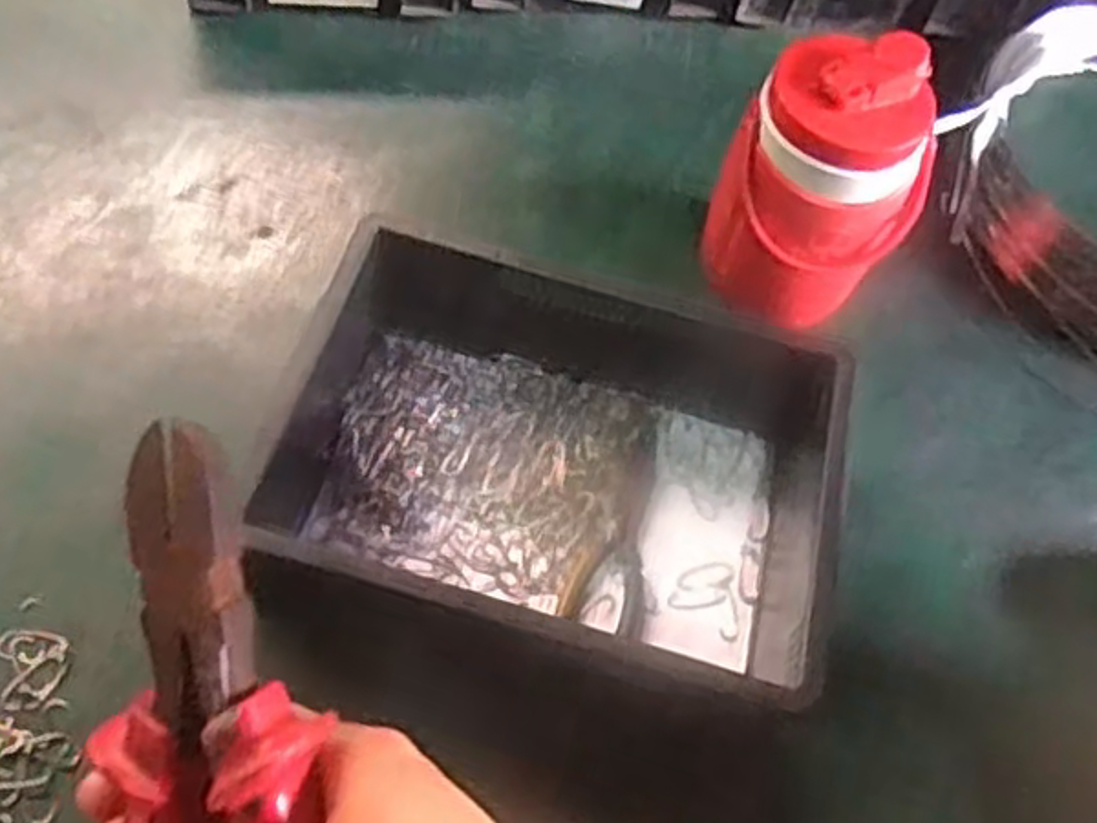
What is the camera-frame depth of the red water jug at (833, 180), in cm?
81.1
